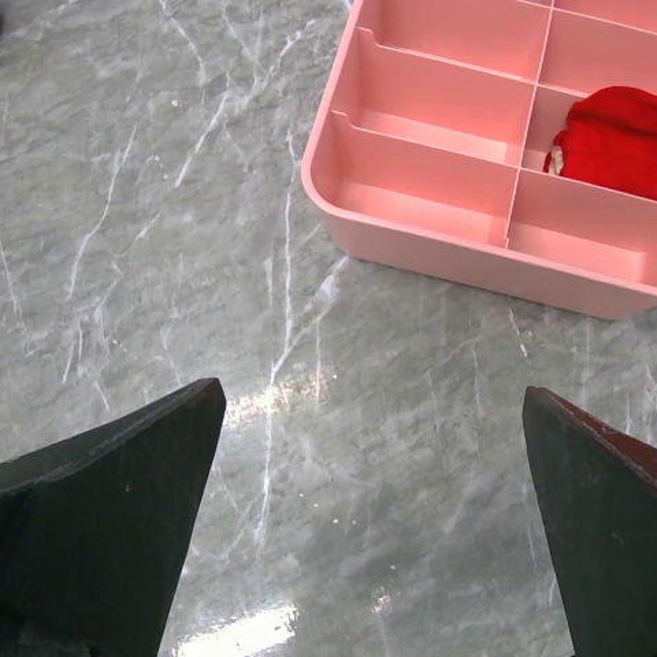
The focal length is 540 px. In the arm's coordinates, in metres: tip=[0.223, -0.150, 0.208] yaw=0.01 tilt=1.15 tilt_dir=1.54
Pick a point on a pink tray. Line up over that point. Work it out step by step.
Pink tray: at (448, 96)
Where the gripper would land: (360, 441)
Offset right in the picture: about 0.051 m
Offset up in the picture: about 0.222 m
Picture right, in the arm's axes = (cos(yaw), sin(yaw)) = (cos(0.01), sin(0.01)) = (1.000, 0.010)
Picture up, in the arm's axes = (-sin(yaw), cos(yaw)) = (-0.010, 1.000)
Move = offset right * picture right + offset up * picture up = 0.051 * (1.000, 0.010) + 0.222 * (-0.010, 1.000) = (0.049, 0.223) m
New position = tip + move = (0.223, -0.150) + (0.049, 0.223) = (0.272, 0.073) m
Length of the move = sqrt(0.049^2 + 0.223^2) = 0.228 m
Lined up already (within 0.02 m)? 0.228 >= 0.02, so no
